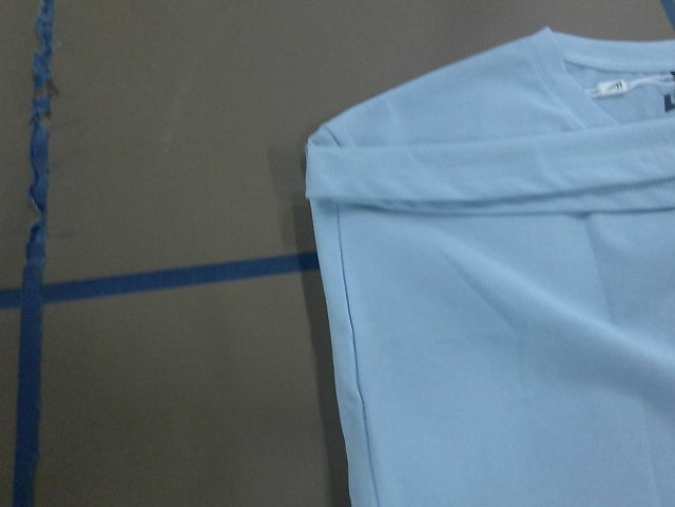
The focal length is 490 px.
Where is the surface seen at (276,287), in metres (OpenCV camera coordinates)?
(-0.030, 0.016, 0.244)

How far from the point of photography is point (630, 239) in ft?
0.867

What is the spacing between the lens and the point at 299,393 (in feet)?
0.750

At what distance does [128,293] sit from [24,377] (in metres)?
0.057

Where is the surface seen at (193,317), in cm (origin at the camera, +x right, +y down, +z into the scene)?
(-6.9, 2.9, 23.6)

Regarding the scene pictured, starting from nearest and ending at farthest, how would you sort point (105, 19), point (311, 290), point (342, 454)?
1. point (342, 454)
2. point (311, 290)
3. point (105, 19)

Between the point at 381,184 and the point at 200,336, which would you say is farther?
the point at 381,184

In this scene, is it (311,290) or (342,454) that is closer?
(342,454)

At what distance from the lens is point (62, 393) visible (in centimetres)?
22.1

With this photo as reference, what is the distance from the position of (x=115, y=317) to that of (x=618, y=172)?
0.272 metres

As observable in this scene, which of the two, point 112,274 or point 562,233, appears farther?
point 562,233

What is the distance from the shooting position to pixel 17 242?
241 mm

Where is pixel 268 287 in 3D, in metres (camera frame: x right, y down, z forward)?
(-0.035, 0.016, 0.243)

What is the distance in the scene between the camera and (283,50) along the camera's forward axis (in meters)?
0.289

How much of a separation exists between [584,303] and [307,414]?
0.149 metres

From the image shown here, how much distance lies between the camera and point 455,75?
285 millimetres

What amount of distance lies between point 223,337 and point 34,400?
8.7 centimetres

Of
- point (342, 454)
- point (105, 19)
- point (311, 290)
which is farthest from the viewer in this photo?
point (105, 19)

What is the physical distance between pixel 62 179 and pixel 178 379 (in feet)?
0.398

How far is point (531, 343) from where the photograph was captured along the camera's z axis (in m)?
0.240

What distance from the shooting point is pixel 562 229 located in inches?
10.34

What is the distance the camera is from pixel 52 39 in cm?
27.9

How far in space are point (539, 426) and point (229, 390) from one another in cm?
14.6
